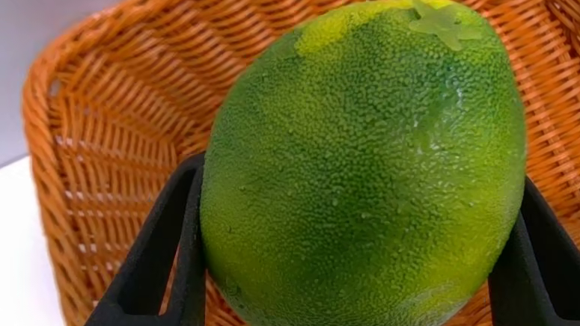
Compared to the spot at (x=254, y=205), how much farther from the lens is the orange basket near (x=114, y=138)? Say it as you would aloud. Seventeen centimetres
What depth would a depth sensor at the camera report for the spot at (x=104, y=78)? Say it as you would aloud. Twenty-five centimetres
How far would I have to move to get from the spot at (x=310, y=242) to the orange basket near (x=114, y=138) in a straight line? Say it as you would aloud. Twenty centimetres
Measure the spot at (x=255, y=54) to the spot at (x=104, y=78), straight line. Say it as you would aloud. Eight centimetres
